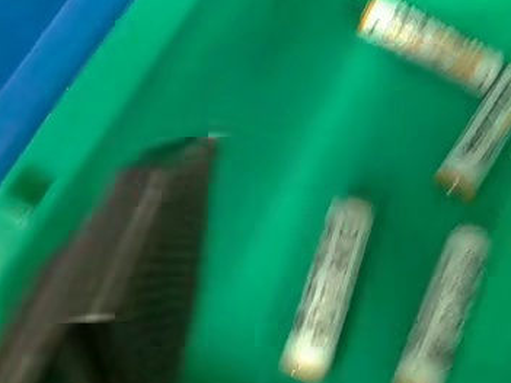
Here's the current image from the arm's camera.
From one end to the other, the battery at [306, 357] is roughly 6.3 cm.
The battery at [306, 357] is roughly 1.5 cm across.
Seen from the camera, the battery at [306, 357] lies at a depth of 18.5 cm.
